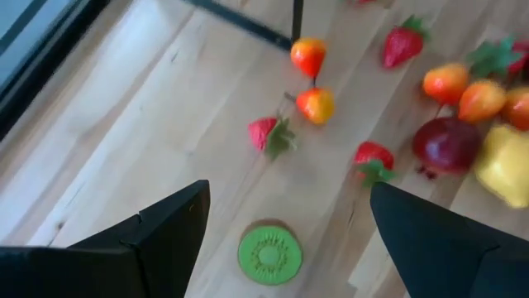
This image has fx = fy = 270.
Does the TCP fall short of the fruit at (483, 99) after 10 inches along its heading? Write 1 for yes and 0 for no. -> 0
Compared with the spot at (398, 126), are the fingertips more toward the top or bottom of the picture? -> The fingertips are nearer the bottom of the picture than the spot at (398, 126).
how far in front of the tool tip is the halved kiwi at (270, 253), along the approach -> Something like 6.9 centimeters.
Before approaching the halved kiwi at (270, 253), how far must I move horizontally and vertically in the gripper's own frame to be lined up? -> You'd move 0.7 centimeters left and 8.8 centimeters down.
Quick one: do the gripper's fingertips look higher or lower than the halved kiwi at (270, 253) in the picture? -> The gripper's fingertips are higher in the picture.
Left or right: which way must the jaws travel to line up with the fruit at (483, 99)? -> Should be right.
